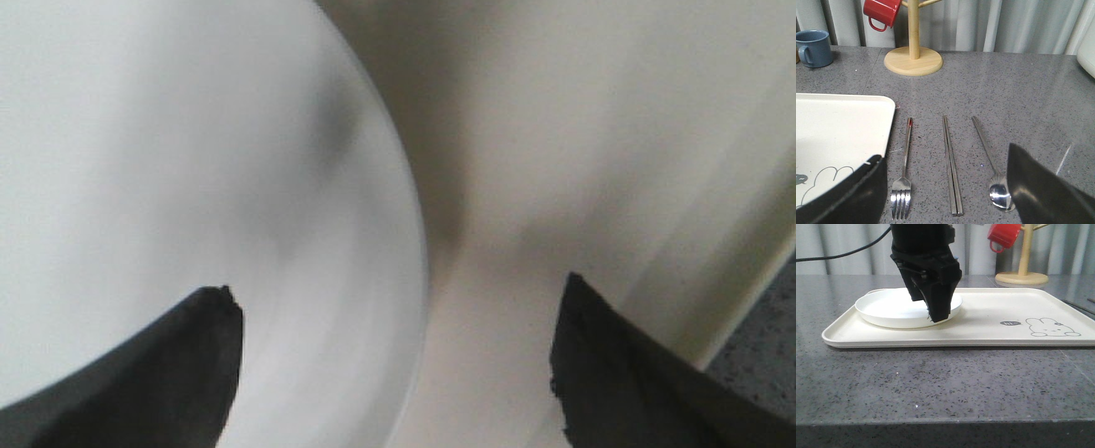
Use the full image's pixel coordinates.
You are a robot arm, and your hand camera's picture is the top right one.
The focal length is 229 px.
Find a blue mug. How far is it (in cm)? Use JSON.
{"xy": [815, 47], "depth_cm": 51.8}
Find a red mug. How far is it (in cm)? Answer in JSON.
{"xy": [881, 11], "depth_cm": 50.3}
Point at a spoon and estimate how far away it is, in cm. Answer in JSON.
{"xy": [991, 161], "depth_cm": 35.1}
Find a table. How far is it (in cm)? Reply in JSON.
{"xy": [1006, 88], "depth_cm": 52.2}
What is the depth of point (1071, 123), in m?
0.436
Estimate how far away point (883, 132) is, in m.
0.386
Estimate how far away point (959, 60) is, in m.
0.624
